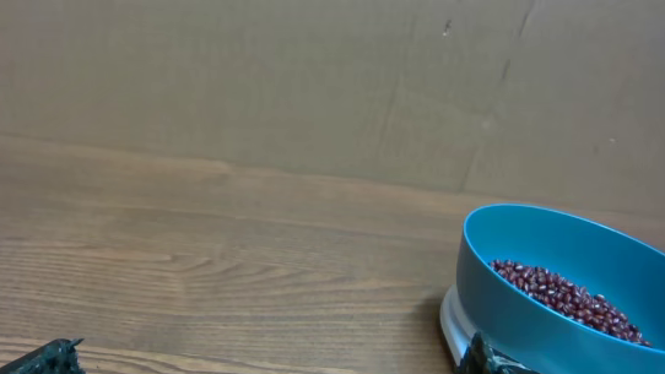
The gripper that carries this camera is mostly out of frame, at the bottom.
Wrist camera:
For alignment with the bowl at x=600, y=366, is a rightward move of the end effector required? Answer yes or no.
Yes
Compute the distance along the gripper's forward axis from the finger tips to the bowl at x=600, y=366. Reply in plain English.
Counting only the direction the gripper points, the bowl at x=600, y=366 is ahead of the jaw tips by 10.0 centimeters.
